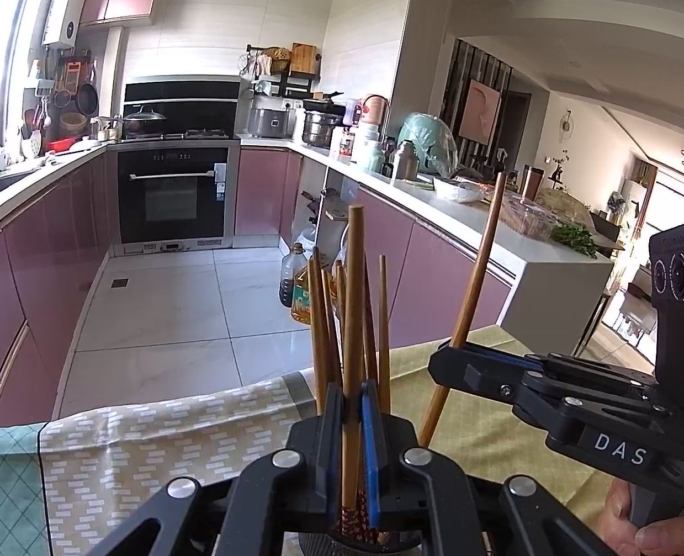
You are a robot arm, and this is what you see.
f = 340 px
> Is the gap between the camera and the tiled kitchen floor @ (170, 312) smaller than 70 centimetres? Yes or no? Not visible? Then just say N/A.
No
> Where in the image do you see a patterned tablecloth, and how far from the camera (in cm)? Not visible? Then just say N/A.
(126, 444), 23 centimetres
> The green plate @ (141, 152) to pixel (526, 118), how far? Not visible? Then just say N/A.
N/A
